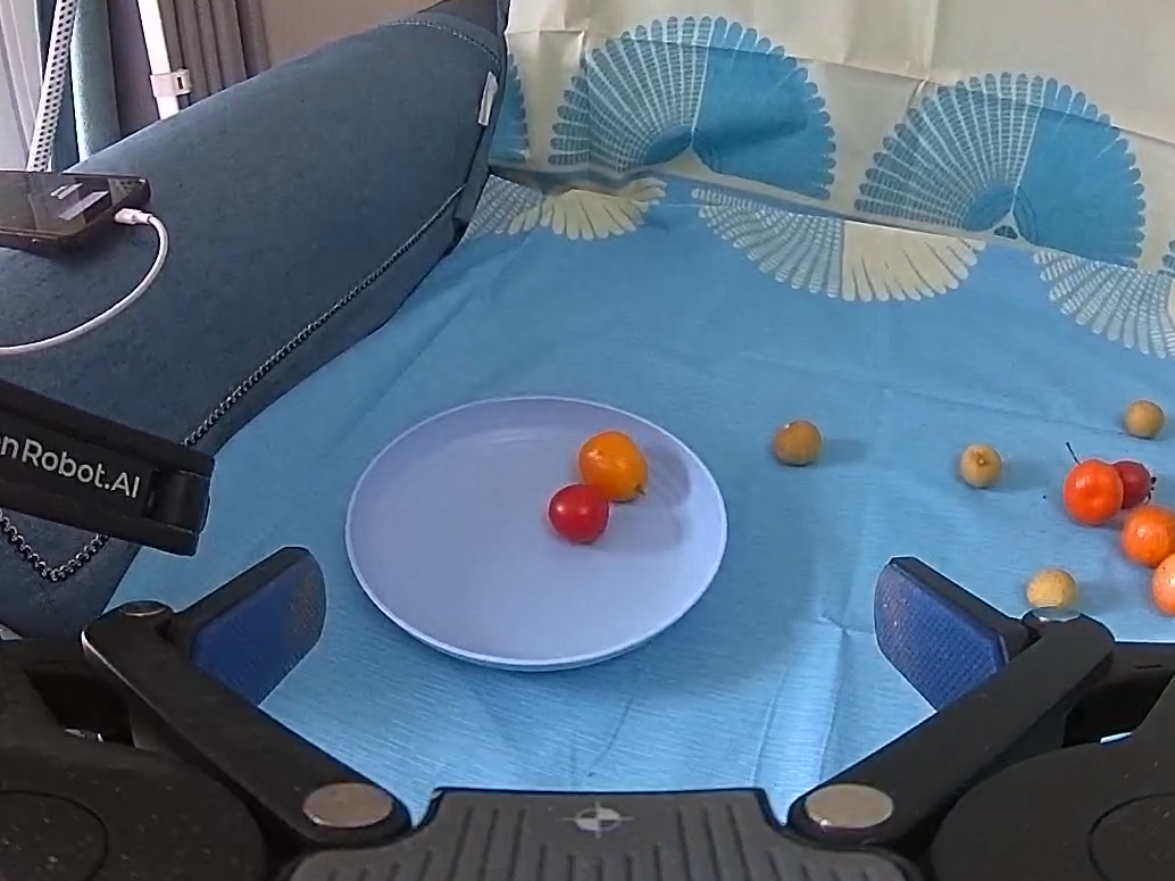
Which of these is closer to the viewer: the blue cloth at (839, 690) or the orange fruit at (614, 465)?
The blue cloth.
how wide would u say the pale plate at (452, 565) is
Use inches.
7.6 in.
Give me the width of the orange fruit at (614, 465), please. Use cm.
3.8 cm.
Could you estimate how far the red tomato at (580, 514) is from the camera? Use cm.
43.2 cm.
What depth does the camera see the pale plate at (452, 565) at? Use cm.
41.7 cm.
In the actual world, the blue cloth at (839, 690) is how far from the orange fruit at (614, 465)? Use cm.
17.0 cm.
